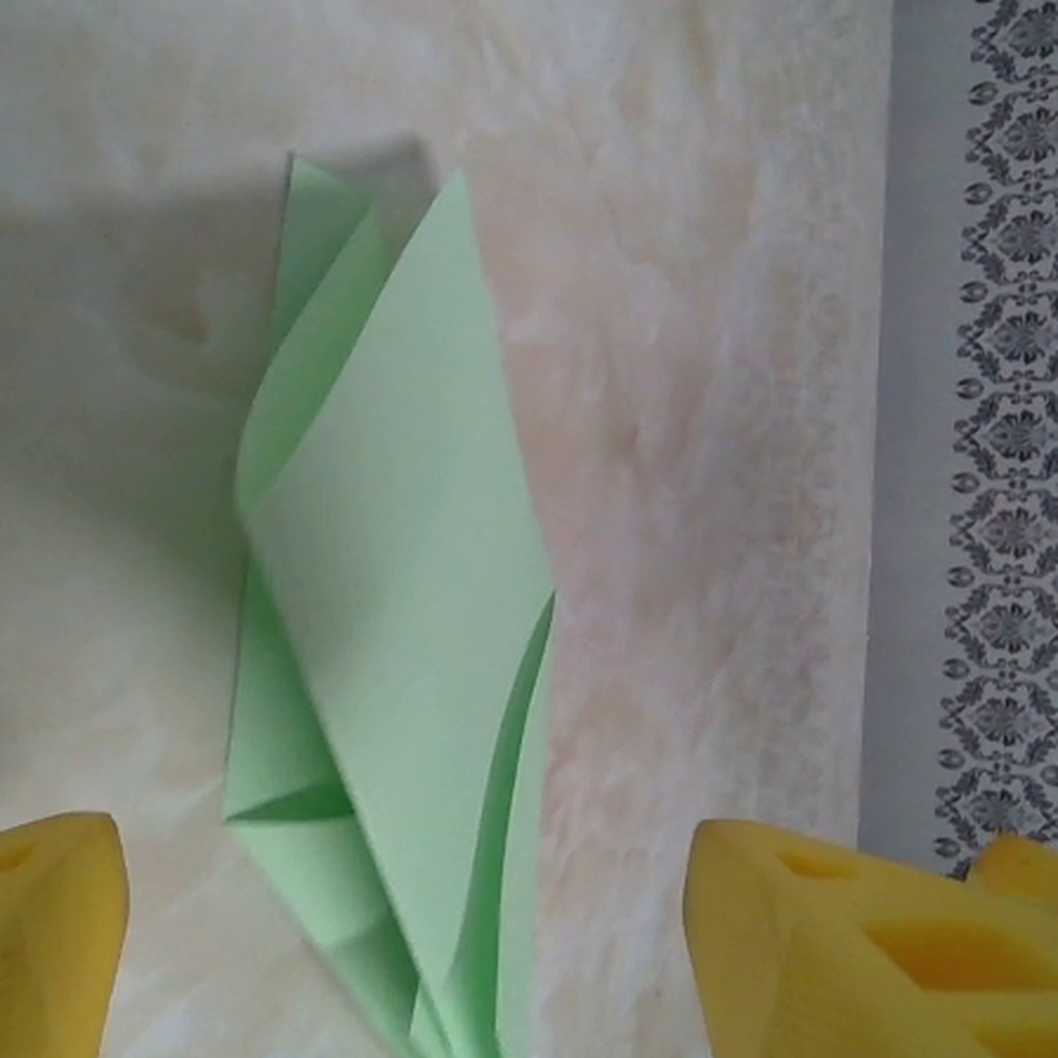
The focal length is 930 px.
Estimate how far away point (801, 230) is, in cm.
38.6
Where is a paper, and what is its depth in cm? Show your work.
Location: (383, 782)
Edges: (379, 1028), (403, 257)
Apparent size = √((403 - 379)² + (1028 - 257)²) = 771 px
Real size ≈ 13.5 cm
Distance from the camera = focal length · real size / apparent size = 930 · 13.5 / 771 = 16.3 cm
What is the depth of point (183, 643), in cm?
12.4
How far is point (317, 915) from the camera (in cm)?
15.0
